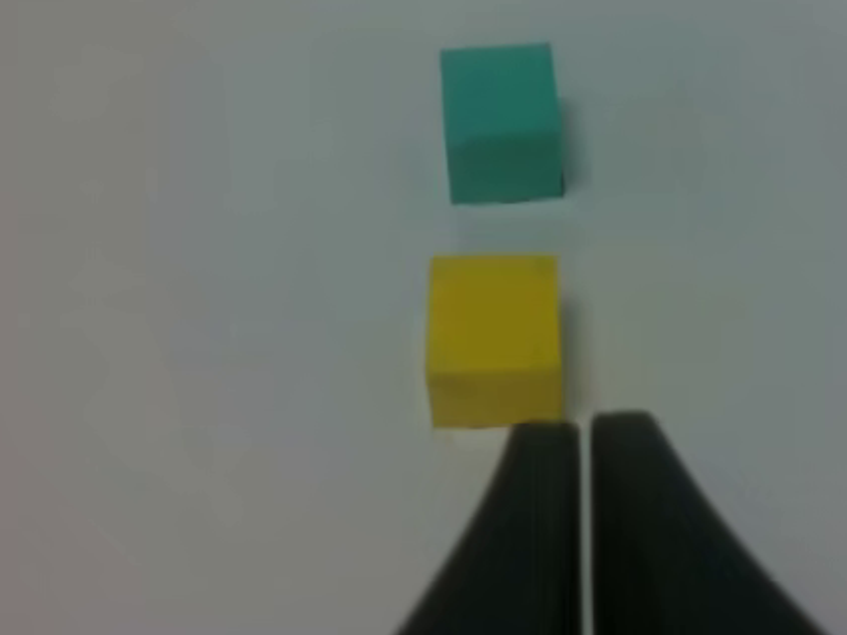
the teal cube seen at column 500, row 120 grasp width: 4.0 centimeters
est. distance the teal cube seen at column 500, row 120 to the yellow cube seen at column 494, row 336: 8.4 centimeters
